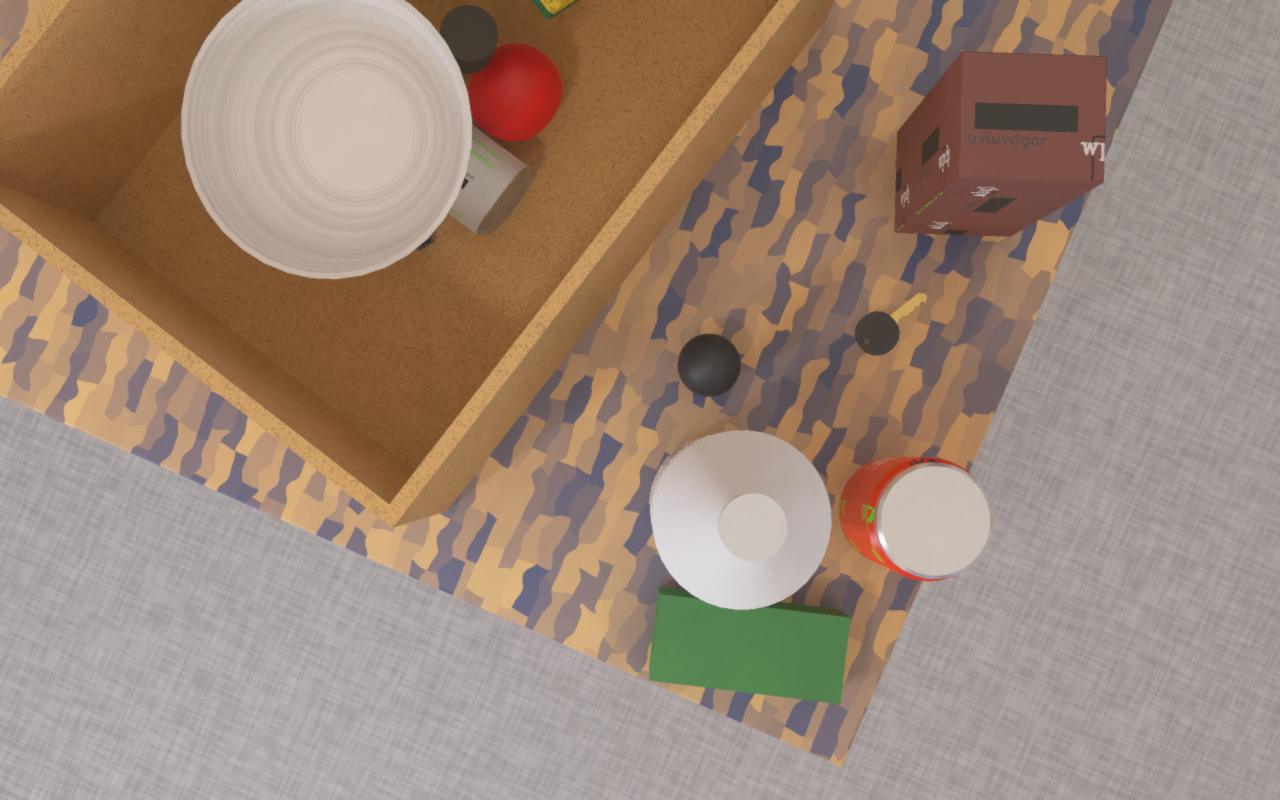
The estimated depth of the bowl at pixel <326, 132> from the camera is 87.4 cm.
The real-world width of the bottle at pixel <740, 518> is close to 8.6 cm.
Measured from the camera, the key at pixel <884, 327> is 100.8 cm away.
